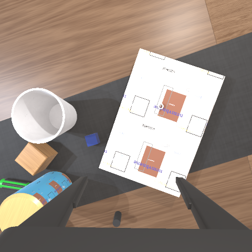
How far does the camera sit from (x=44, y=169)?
353 mm

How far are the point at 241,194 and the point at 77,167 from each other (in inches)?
12.72

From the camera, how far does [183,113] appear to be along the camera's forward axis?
0.305 m

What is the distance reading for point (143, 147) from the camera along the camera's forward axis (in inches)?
12.27

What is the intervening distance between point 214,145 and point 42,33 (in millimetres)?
400

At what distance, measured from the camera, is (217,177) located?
0.333 metres

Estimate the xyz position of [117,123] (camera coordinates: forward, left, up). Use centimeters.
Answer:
(31.3, 1.4, 0.4)

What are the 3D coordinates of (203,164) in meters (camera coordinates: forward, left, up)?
(0.333, -0.151, -0.074)

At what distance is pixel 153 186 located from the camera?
12.35 inches

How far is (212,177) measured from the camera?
334 mm

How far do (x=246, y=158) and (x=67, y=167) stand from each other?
1.147 ft

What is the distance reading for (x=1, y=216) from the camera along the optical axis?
24.5 centimetres

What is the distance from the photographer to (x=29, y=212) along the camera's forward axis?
242 mm

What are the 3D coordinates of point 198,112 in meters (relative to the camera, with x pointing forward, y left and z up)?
(0.303, -0.127, 0.024)

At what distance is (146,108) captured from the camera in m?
0.308
